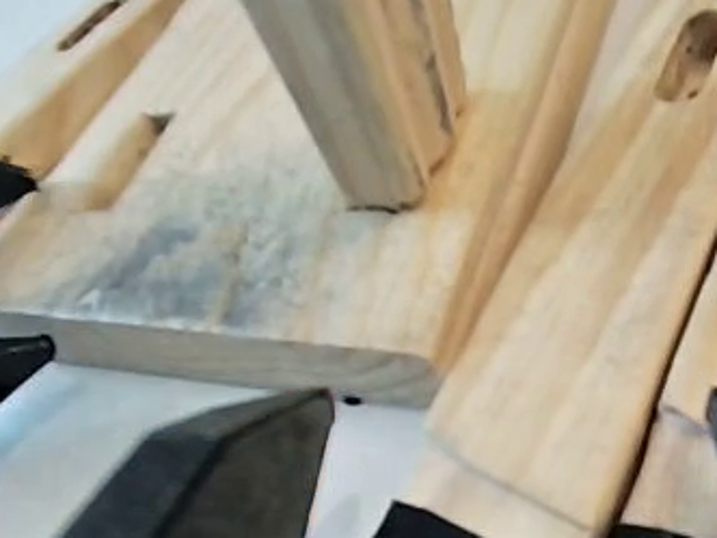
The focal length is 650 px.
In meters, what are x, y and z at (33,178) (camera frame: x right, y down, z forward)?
(-0.093, -0.024, 0.225)

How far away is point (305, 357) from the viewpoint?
14.2cm

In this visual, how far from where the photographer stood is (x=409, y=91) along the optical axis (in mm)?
138

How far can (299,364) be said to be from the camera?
0.479ft

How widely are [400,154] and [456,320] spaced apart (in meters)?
0.036

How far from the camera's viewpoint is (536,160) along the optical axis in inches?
5.95

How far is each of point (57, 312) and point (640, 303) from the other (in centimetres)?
13.9

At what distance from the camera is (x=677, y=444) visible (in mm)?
97

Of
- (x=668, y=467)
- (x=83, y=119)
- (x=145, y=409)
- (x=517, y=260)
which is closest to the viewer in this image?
(x=668, y=467)

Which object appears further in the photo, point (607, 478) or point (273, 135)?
point (273, 135)

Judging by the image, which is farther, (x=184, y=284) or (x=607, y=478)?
(x=184, y=284)

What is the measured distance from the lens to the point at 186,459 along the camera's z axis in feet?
0.234

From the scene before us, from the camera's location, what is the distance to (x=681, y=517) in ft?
0.293

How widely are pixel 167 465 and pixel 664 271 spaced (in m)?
0.091

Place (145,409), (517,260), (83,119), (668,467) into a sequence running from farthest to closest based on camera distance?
(83,119) → (145,409) → (517,260) → (668,467)

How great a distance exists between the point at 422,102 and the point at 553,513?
87 mm

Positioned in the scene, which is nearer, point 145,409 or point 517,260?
point 517,260

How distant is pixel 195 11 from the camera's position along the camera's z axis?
10.02 inches

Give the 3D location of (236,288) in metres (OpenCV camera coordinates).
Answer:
(-0.026, 0.005, 0.156)

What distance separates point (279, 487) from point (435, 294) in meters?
0.058

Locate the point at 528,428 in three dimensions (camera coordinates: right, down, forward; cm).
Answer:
(2.9, 2.7, 10.9)

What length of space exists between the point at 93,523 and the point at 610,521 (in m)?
0.073

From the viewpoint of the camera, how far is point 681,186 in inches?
4.98
